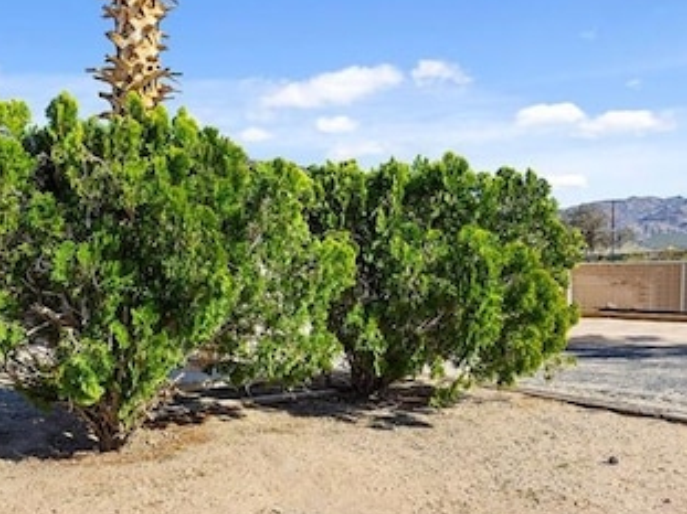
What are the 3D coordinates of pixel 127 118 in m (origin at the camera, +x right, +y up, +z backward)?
(-1.49, 0.95, -5.29)

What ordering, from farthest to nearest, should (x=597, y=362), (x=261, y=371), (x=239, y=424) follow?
(x=597, y=362)
(x=239, y=424)
(x=261, y=371)

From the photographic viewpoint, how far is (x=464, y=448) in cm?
590

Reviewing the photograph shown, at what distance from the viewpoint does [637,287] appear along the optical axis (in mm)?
20765

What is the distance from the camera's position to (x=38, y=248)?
190 inches

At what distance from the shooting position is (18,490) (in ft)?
15.3

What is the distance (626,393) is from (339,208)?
11.9 ft

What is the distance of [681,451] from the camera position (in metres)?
5.96

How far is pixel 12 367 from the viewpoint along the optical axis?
4975mm

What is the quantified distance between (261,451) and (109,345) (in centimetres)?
145

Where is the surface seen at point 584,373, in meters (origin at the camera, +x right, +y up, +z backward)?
(2.89, -1.43, -10.17)

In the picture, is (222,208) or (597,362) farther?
(597,362)

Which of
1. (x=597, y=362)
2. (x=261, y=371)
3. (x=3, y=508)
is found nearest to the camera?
(x=3, y=508)

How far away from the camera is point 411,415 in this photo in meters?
6.94

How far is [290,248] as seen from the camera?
5515mm

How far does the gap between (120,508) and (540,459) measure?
288 cm

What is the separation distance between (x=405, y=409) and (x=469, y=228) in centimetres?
176

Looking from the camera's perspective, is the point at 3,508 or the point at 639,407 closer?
the point at 3,508

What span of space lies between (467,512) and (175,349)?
1.98 m

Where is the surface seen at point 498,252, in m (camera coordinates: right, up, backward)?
(1.21, 0.03, -6.56)

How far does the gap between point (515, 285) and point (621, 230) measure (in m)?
58.0

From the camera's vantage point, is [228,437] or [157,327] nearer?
[157,327]

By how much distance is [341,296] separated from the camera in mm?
6633
